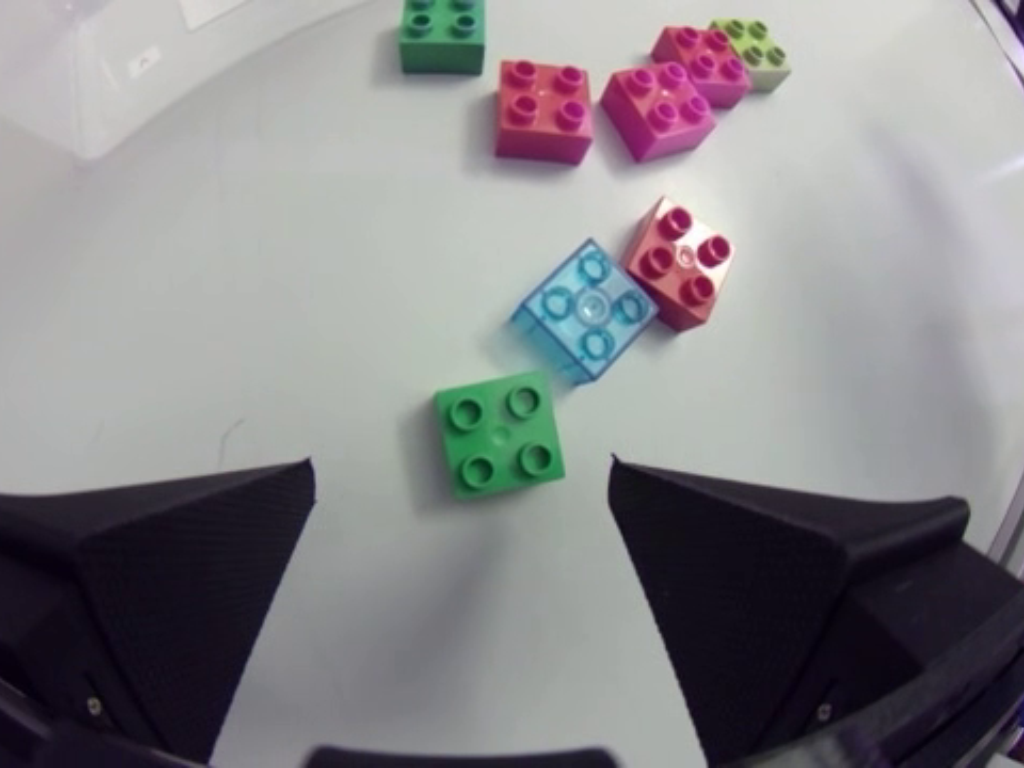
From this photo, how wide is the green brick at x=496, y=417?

The green brick at x=496, y=417: about 1.3 inches.

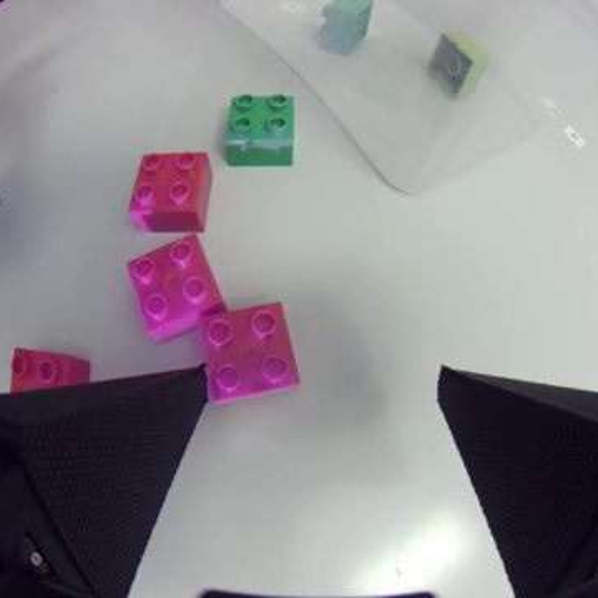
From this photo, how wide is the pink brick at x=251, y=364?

The pink brick at x=251, y=364: about 1.2 inches.

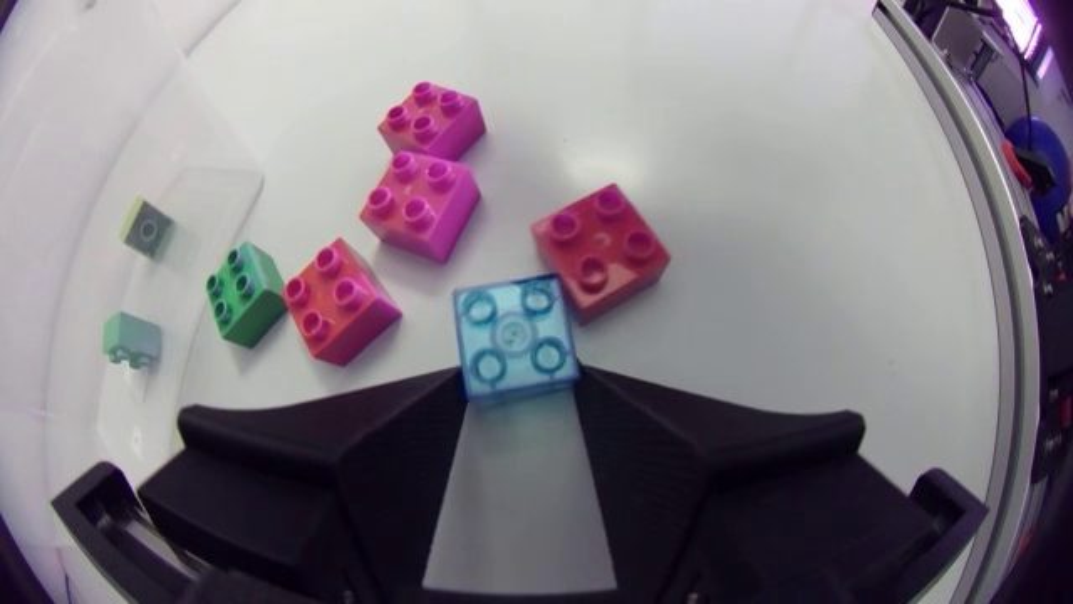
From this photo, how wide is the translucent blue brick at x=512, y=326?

The translucent blue brick at x=512, y=326: about 1.3 inches.

